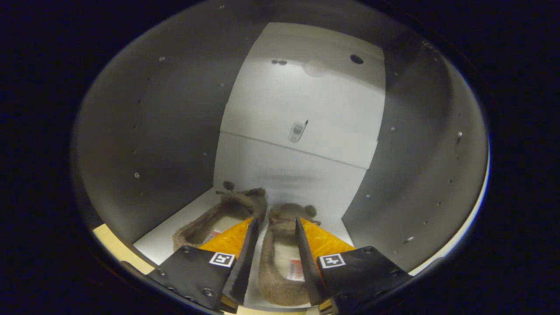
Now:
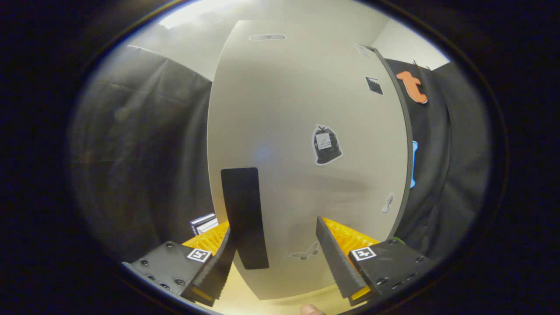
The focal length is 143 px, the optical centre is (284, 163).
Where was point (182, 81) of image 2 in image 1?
out of view
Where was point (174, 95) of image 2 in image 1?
out of view
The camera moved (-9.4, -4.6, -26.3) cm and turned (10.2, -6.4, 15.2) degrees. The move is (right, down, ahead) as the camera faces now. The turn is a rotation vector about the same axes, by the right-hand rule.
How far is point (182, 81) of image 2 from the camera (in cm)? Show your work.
Same point in image 1: out of view, so can't triangulate
Depth by eye ≈ 58.1 cm
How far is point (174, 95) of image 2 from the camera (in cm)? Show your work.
Same point in image 1: out of view, so can't triangulate
Depth by eye ≈ 56.0 cm
